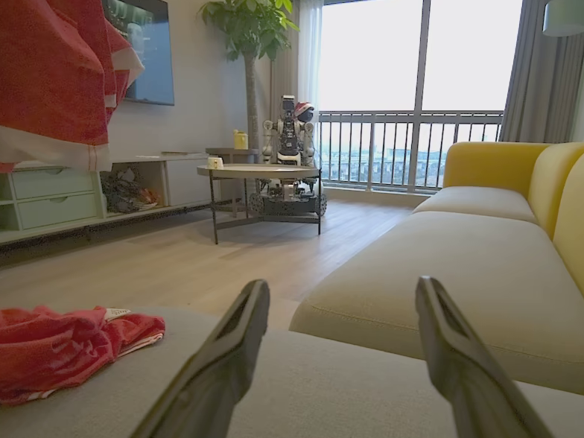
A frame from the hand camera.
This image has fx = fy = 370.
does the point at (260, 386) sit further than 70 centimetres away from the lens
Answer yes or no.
No
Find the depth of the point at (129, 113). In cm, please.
Somewhere near 286.9 centimetres.
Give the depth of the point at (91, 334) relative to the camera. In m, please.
Looks like 0.432 metres.
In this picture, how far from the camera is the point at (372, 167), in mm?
Around 4221 millimetres.
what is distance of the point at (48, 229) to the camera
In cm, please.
Depth: 209.4 centimetres.
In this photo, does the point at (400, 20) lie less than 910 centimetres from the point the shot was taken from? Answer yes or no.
Yes
